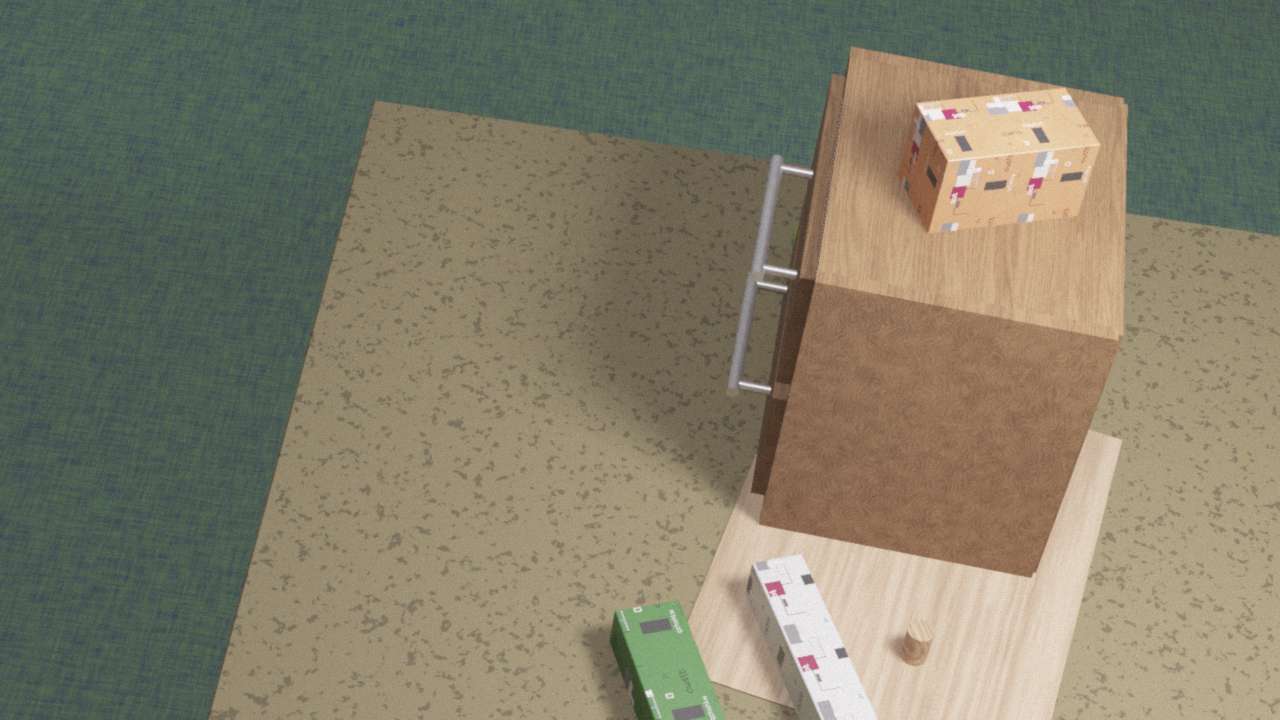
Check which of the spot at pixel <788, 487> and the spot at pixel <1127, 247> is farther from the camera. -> The spot at pixel <1127, 247>.
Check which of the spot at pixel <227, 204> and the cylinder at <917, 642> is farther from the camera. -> The spot at pixel <227, 204>.
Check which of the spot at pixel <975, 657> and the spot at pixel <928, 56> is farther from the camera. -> The spot at pixel <928, 56>.
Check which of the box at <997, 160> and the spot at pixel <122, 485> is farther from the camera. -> The spot at pixel <122, 485>.
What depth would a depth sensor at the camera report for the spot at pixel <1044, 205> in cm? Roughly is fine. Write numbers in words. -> One hundred eighty-three centimetres.
